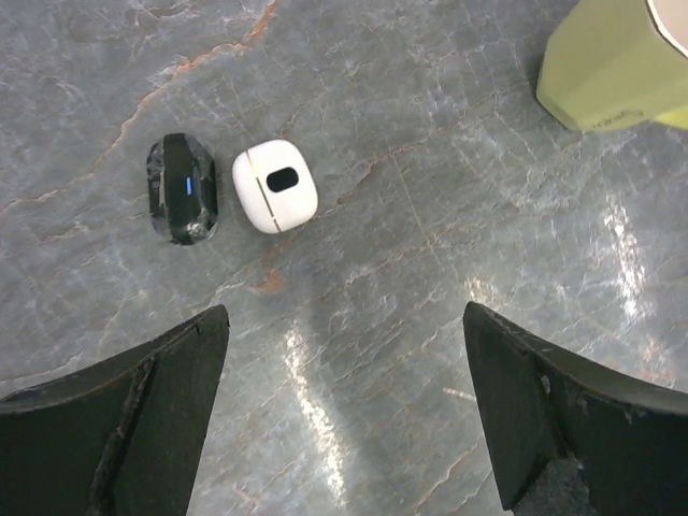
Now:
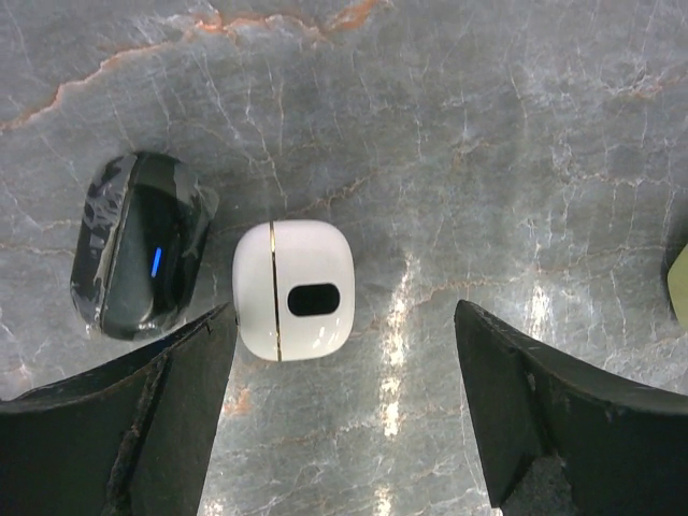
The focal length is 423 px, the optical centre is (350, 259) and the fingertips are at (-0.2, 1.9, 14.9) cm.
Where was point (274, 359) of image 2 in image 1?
[276, 231]
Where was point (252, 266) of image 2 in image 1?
[242, 175]
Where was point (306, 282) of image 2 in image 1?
[274, 170]
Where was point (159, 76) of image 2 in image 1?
[167, 101]
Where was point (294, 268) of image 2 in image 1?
[264, 165]
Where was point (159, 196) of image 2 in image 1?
[179, 148]
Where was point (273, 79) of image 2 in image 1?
[226, 78]
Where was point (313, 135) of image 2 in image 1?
[258, 100]
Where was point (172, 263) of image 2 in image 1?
[197, 184]
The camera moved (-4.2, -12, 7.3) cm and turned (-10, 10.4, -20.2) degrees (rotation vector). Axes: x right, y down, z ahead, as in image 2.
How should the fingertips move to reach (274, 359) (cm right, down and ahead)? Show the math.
Same point in image 1: (276, 231)
Lens distortion: small
Without the rotation = (276, 231) rotated by (10, -10.4, 20.2) degrees = (220, 113)
Shift in y = 113 - 359 = -246 px
Pixels from centre = 113 - 259 = -146 px
Depth = (focal length * move down - pixels from centre * move ahead) / shift = (423 * (-12) - (-146) * 7.3) / (-246) = (-5076 - (-1065.8)) / (-246) = -4010.2 / (-246) = 16.3 cm
Right of the camera = (x - centre x) * depth / focal length = (274 - 350) * 16.3 / 423 = -2.9 cm
Down from the camera = (y - centre y) * depth / focal length = (359 - 259) * 16.3 / 423 = 3.9 cm
From the fingertips = (right, down, depth) - fingertips = (-2.9, 3.9, 16.3) - (-0.2, 1.9, 14.9) = (-2.7, 2.0, 1.4) cm
Would the fingertips close on that exact spot? no
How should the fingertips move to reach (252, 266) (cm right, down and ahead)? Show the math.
Same point in image 1: (242, 175)
Lens distortion: small
Without the rotation = (242, 175) rotated by (10, -10.4, 20.2) degrees = (202, 37)
Shift in y = 37 - 266 = -229 px
Pixels from centre = 37 - 259 = -222 px
Depth = (focal length * move down - pixels from centre * move ahead) / shift = (423 * (-12) - (-222) * 7.3) / (-229) = (-5076 - (-1620.6)) / (-229) = -3455.4 / (-229) = 15.1 cm
Right of the camera = (x - centre x) * depth / focal length = (252 - 350) * 15.1 / 423 = -3.5 cm
Down from the camera = (y - centre y) * depth / focal length = (266 - 259) * 15.1 / 423 = 0.2 cm
From the fingertips = (right, down, depth) - fingertips = (-3.5, 0.2, 15.1) - (-0.2, 1.9, 14.9) = (-3.3, -1.7, 0.2) cm
Would the fingertips close on that exact spot? maybe
